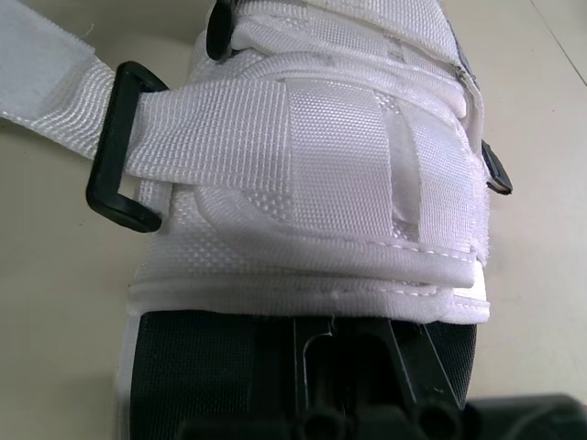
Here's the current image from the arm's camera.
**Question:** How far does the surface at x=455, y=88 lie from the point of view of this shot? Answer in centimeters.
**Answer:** 9.4 cm

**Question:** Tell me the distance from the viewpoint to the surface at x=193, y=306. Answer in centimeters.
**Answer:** 6.9 cm

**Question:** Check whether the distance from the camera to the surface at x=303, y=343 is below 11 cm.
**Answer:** yep

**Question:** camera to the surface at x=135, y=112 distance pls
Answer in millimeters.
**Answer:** 77 mm

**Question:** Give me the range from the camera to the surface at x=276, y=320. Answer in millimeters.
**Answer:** 65 mm

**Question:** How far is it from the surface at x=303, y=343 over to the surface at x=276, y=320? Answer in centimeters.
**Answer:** 0.6 cm

